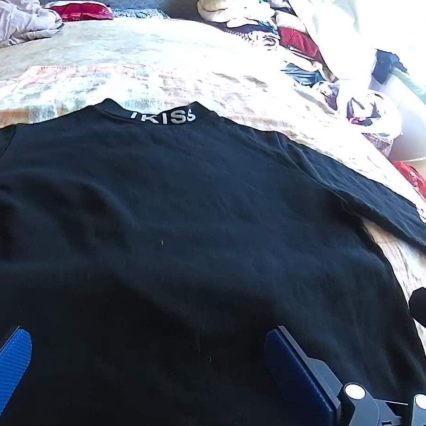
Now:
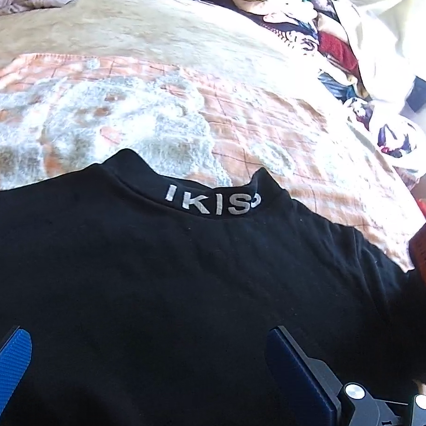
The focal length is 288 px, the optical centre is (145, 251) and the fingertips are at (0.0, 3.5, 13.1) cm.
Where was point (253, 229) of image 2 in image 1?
[190, 130]
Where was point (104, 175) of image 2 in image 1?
[94, 109]
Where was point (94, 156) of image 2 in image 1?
[89, 103]
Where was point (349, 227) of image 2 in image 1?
[273, 132]
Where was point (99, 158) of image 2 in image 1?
[91, 103]
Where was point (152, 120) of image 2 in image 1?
[125, 92]
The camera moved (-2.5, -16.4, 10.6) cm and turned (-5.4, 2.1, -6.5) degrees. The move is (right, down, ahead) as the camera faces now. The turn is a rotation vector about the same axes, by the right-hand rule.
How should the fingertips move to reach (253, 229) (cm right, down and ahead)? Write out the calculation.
In image 1: (190, 130)
Lens distortion: too large to triangulate
Estimated depth ≈ 22.3 cm
Right of the camera ≈ 8.8 cm
Down from the camera ≈ -1.8 cm
Offset = (right, down, depth) - fingertips = (8.8, -1.8, 22.3) - (0.0, 3.5, 13.1) = (8.8, -5.3, 9.2) cm
Would the fingertips close on that exact spot? no
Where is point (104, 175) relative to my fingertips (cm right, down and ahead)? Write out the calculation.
In image 1: (94, 109)
Lens distortion: too large to triangulate
Estimated depth ≈ 20.8 cm
Right of the camera ≈ -3.1 cm
Down from the camera ≈ -5.7 cm
Offset = (right, down, depth) - fingertips = (-3.1, -5.7, 20.8) - (0.0, 3.5, 13.1) = (-3.1, -9.2, 7.7) cm
Would the fingertips close on that exact spot? no
